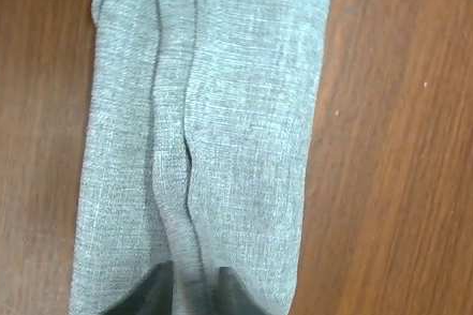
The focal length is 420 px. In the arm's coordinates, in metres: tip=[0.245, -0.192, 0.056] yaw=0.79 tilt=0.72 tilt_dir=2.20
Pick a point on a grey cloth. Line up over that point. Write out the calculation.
Grey cloth: pixel (209, 30)
Where the gripper would land: (190, 260)
Gap right in the picture ≈ 0.009 m
Gap up in the picture ≈ 0.092 m
Picture right, in the arm's axes = (cos(yaw), sin(yaw)) = (cos(0.79), sin(0.79)) = (0.704, 0.710)
Picture up, in the arm's axes = (-sin(yaw), cos(yaw)) = (-0.710, 0.704)
Move = gap right · picture right + gap up · picture up = 0.009 · (0.704, 0.710) + 0.092 · (-0.710, 0.704) = (-0.059, 0.071) m
New position = tip + move = (0.245, -0.192) + (-0.059, 0.071) = (0.186, -0.121) m
Distance to move = √((-0.059)² + 0.071²) = 0.092 m
Already lined up (within 0.02 m)? 0.092 ≥ 0.02, so no
